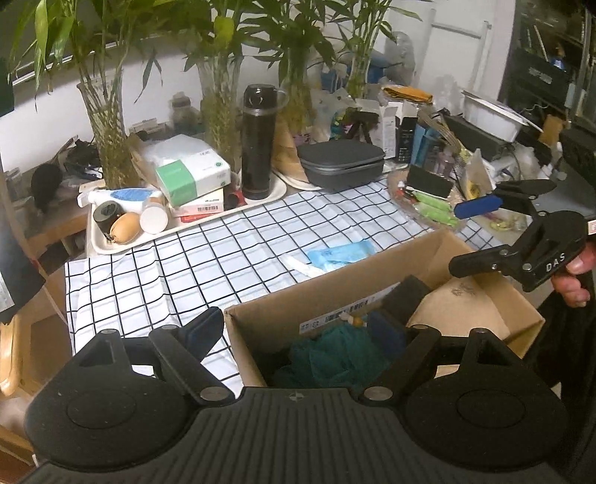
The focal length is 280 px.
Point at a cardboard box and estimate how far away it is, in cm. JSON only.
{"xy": [257, 328], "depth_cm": 21.4}
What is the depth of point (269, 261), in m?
0.456
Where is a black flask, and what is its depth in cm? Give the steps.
Location: (257, 142)
Edges: (241, 141), (273, 143)
Span in pixels = sqrt((273 - 241)^2 + (143 - 141)^2) = 32 px
Actual span: about 6.2 cm
Distance = focal length * actual span / span in pixels = 280 * 6.2 / 32 = 54.2 cm
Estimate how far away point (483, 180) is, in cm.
59.0
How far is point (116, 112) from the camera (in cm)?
43.1
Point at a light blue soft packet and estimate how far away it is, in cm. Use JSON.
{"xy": [341, 253], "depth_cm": 46.5}
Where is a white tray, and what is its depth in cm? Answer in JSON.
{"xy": [186, 227], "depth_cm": 48.1}
